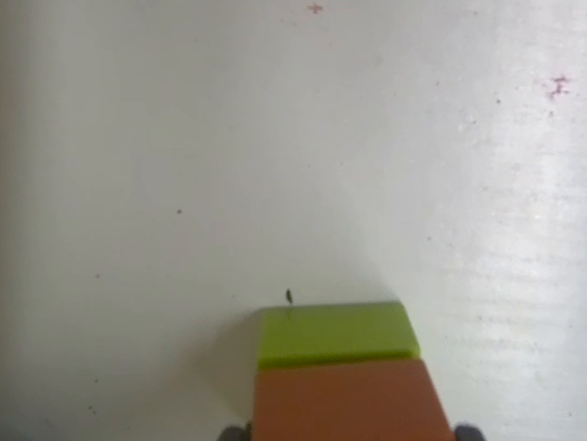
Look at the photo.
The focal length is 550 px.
The picture puts the spot at pixel (x=450, y=271) at a depth of 120 mm.
The picture puts the spot at pixel (x=531, y=134) at a depth of 111 mm.
The picture puts the spot at pixel (x=405, y=271) at a depth of 120 mm.
The picture puts the spot at pixel (x=454, y=52) at a depth of 107 mm.
The picture puts the spot at pixel (x=39, y=60) at a depth of 109 mm.
The picture puts the spot at pixel (x=561, y=104) at a depth of 109 mm.
The spot at pixel (x=40, y=105) has a depth from the camera of 111 mm.
